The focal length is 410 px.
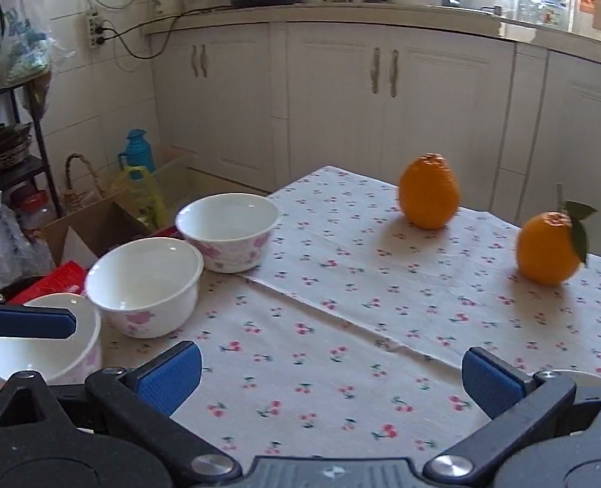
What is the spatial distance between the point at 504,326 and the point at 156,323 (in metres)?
0.318

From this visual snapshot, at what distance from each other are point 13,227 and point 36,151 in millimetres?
490

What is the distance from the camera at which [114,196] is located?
3.589ft

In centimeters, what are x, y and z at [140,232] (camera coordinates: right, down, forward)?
(-44.8, -3.5, 107.5)

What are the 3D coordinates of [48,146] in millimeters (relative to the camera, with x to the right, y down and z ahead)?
(-1096, -425, 1477)

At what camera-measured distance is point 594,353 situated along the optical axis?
12.01 inches

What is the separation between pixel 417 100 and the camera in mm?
1075

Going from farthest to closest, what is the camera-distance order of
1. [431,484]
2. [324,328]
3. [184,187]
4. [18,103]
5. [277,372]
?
[184,187], [18,103], [324,328], [277,372], [431,484]

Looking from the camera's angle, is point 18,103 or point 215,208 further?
point 18,103

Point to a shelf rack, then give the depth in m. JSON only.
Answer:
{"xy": [18, 173], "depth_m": 1.186}

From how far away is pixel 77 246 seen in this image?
0.940 m

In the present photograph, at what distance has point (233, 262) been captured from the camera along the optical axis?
0.400 metres

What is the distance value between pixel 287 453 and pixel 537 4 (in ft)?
4.679

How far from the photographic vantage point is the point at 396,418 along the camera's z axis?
0.892ft

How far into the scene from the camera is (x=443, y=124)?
1058 mm

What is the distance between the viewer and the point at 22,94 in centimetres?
127.0

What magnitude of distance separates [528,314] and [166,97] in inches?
72.62

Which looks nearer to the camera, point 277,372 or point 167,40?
point 277,372
